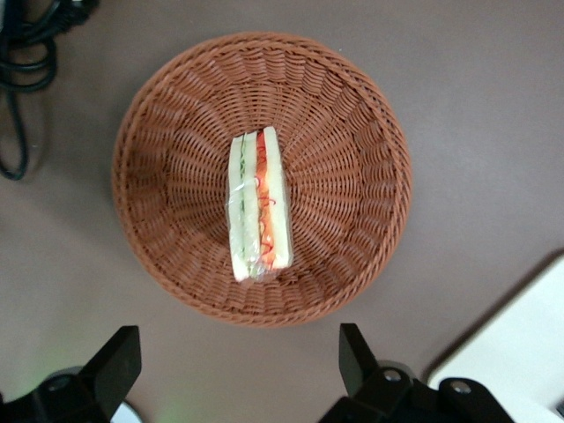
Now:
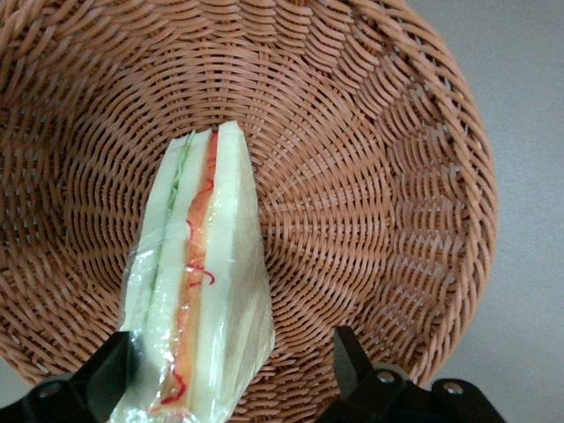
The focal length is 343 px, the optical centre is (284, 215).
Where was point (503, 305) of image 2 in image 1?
[436, 228]
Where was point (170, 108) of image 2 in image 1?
[229, 123]
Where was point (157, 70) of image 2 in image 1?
[220, 102]
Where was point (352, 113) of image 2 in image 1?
[331, 117]
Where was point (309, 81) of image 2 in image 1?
[306, 101]
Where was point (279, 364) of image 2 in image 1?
[300, 273]
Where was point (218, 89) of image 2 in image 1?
[255, 110]
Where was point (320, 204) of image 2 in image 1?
[317, 170]
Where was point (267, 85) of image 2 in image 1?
[282, 105]
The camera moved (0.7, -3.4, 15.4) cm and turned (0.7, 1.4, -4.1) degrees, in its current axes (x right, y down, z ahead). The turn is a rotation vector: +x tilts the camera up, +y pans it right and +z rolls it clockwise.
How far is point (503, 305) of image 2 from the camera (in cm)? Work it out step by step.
In image 1: (436, 228)
Lens distortion: small
Without the rotation = (436, 228) rotated by (-0.7, -1.4, 4.1) degrees = (425, 242)
Disparity in x = 425 - 503 = -78 px
Pixels from centre = 425 - 284 = 141 px
Depth = (focal length · move right - pixels from centre · move ahead) / disparity = (343 · 0.7 - 141 · 15.4) / (-78) = (240.1 - 2171.4) / (-78) = -1931.3 / (-78) = 24.8 cm
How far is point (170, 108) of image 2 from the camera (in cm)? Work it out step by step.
In image 1: (229, 123)
Lens distortion: small
Without the rotation = (229, 123) rotated by (-0.7, -1.4, 4.1) degrees = (227, 123)
Disparity in x = 227 - 170 = 57 px
Pixels from centre = 227 - 284 = -57 px
Depth = (focal length · move right - pixels from centre · move ahead) / disparity = (343 · 0.7 - (-57) · 15.4) / 57 = (240.1 - (-877.8)) / 57 = 1117.9 / 57 = 19.6 cm
